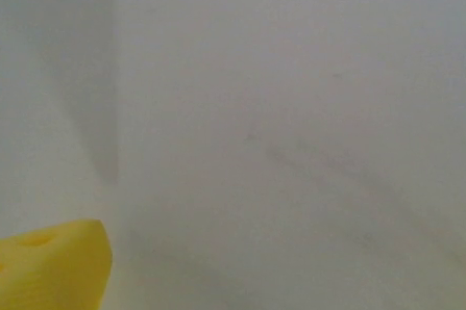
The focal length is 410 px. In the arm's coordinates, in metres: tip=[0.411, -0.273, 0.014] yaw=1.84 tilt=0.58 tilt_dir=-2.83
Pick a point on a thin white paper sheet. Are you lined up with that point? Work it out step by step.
Thin white paper sheet: pixel (294, 78)
Going straight down, the gripper lands at: (296, 243)
Error right in the picture ≈ 0.000 m
Error up in the picture ≈ 0.040 m
Picture right, in the arm's axes = (cos(yaw), sin(yaw)) = (cos(1.84), sin(1.84)) = (-0.266, 0.964)
Picture up, in the arm's axes = (-sin(yaw), cos(yaw)) = (-0.964, -0.266)
Move = error right × picture right + error up × picture up = 0.000 × (-0.266, 0.964) + 0.040 × (-0.964, -0.266) = (-0.039, -0.011) m
Target = tip + move = (0.411, -0.273) + (-0.039, -0.011) = (0.372, -0.284) m
Distance to move = √((-0.039)² + (-0.011)²) = 0.041 m
Lined up (within 0.02 m)? 0.041 ≥ 0.02, so no
